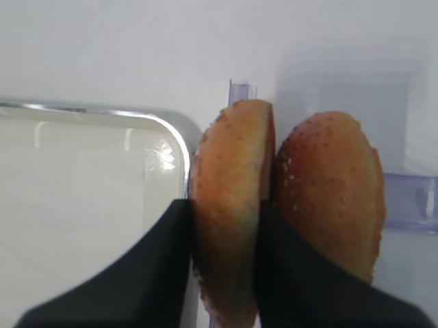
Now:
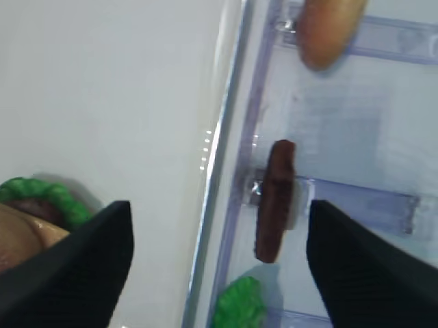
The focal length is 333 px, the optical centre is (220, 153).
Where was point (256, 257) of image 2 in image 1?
out of view
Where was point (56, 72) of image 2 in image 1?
out of view
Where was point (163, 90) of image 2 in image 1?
hidden
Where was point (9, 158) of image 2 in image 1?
out of view
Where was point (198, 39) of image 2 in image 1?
[136, 212]
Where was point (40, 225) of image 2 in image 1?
out of view
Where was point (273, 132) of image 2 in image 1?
out of view
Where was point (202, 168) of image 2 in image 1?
out of view
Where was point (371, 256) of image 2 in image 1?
on the gripper
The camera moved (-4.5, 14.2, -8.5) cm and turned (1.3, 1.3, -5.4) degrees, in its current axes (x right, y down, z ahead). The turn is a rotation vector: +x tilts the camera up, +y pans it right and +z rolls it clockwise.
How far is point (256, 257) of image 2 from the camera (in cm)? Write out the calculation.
In image 1: out of view, so can't triangulate
Estimated depth ≈ 23.7 cm
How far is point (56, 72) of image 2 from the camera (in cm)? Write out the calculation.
In image 1: out of view, so can't triangulate
Estimated depth ≈ 31.8 cm
